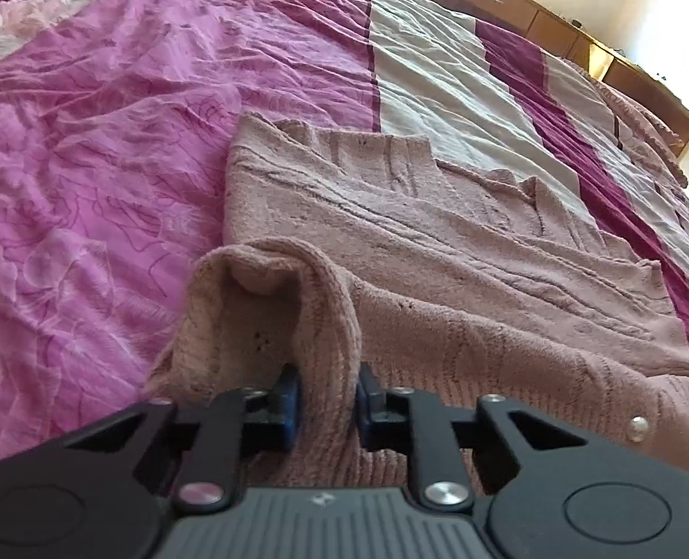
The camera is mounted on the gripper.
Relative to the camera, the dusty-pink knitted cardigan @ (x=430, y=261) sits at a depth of 23.0 cm.
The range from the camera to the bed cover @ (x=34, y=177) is 19.0 cm.
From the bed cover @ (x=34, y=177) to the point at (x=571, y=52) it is 262.4 cm.
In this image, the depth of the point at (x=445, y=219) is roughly 27.9 cm.
